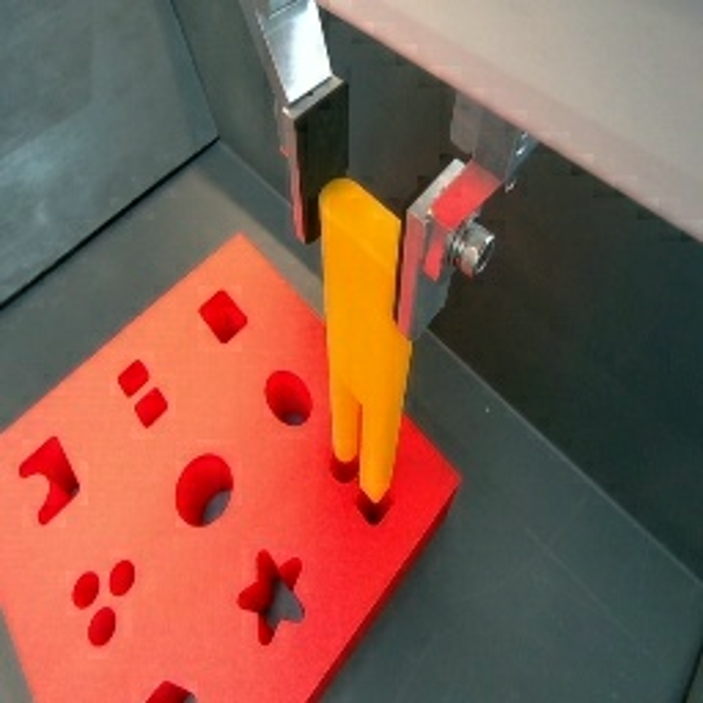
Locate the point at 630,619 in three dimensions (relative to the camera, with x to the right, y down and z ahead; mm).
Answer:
(182, 128, 270)

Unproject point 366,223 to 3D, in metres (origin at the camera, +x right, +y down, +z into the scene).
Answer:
(0.008, -0.032, 0.142)

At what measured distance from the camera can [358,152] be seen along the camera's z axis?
332mm

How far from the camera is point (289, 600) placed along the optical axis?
275 mm

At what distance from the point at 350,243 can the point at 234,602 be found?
6.73 inches

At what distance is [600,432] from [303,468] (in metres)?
0.20

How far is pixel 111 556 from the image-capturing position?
0.25m

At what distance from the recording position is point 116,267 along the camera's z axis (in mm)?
409

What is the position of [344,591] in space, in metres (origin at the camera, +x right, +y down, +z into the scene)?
(0.001, 0.100, 0.236)

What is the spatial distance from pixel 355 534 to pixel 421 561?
0.07m

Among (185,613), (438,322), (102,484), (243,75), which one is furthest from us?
(243,75)

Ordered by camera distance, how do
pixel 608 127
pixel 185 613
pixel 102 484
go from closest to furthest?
pixel 608 127
pixel 185 613
pixel 102 484

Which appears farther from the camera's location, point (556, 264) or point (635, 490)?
point (635, 490)

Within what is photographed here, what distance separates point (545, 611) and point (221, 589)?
203 millimetres

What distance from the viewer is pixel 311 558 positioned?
0.24m

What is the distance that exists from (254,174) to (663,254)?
0.37 meters

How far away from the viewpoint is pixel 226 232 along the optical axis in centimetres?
42.5

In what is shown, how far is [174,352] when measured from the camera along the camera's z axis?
305mm

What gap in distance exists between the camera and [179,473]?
10.51 inches

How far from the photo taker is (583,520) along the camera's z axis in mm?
297

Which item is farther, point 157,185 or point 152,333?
point 157,185

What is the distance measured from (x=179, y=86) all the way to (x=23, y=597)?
0.40m
